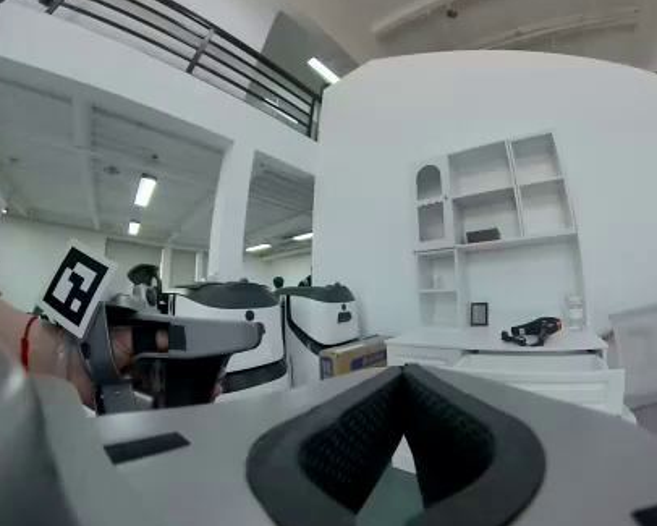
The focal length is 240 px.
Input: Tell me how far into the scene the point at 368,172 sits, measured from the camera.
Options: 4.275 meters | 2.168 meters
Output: 2.168 meters
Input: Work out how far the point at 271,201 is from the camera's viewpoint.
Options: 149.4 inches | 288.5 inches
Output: 149.4 inches
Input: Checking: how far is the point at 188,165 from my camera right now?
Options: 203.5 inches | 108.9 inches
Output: 108.9 inches
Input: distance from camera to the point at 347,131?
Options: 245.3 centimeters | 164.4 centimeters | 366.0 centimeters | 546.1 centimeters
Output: 245.3 centimeters
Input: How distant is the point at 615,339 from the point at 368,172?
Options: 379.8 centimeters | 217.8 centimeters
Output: 217.8 centimeters
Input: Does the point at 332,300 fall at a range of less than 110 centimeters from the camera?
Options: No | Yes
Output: No
